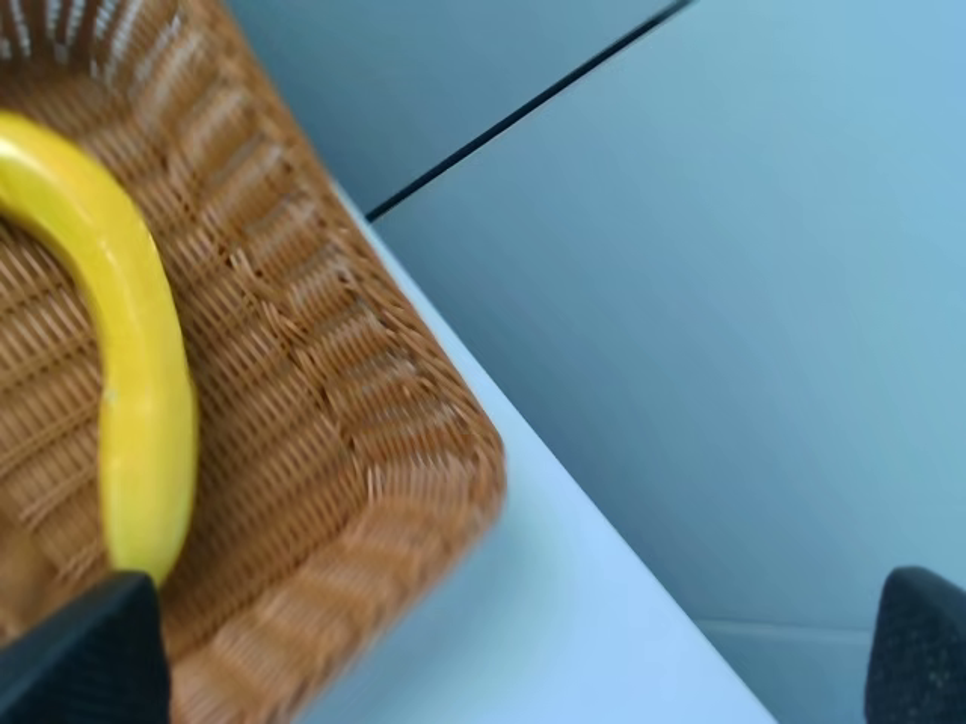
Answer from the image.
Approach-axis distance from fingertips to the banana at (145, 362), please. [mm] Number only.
228
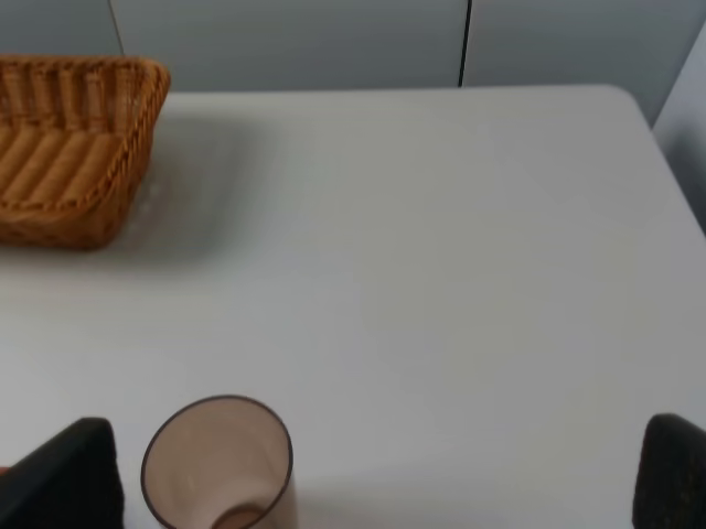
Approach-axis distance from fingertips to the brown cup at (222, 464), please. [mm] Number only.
190
